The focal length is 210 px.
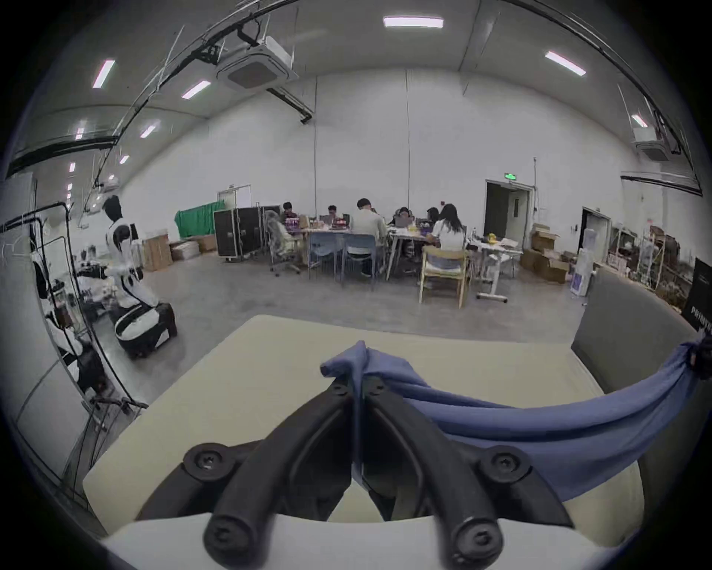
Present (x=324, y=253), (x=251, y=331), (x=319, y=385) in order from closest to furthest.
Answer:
(x=319, y=385), (x=251, y=331), (x=324, y=253)

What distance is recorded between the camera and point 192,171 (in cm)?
600.3

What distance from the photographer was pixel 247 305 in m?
2.491

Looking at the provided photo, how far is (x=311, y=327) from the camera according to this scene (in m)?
1.148

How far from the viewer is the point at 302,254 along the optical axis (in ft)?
12.438

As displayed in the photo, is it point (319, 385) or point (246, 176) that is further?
point (246, 176)

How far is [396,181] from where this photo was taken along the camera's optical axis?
16.105ft

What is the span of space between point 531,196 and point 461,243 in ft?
14.690

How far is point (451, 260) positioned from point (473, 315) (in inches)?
28.15

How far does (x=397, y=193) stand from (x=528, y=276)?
12.423 ft

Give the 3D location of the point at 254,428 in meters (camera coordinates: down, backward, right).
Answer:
(0.465, -0.533, -0.331)

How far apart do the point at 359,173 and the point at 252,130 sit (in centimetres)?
404.6

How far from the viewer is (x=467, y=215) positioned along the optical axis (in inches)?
188.45

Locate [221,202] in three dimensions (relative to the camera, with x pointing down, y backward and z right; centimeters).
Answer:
(-291.1, -603.6, -468.9)

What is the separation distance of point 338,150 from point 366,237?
3.781 metres

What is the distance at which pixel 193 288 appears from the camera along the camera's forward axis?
3020 millimetres

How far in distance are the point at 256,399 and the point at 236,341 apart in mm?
445

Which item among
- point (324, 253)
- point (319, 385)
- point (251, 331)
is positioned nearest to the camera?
point (319, 385)

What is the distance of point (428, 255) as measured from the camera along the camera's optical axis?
8.240 ft

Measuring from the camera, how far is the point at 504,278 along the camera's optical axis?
140.64 inches

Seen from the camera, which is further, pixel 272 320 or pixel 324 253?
pixel 324 253

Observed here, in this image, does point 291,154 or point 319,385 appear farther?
point 291,154

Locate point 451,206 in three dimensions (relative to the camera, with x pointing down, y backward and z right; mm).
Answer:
(-998, -2344, 1183)
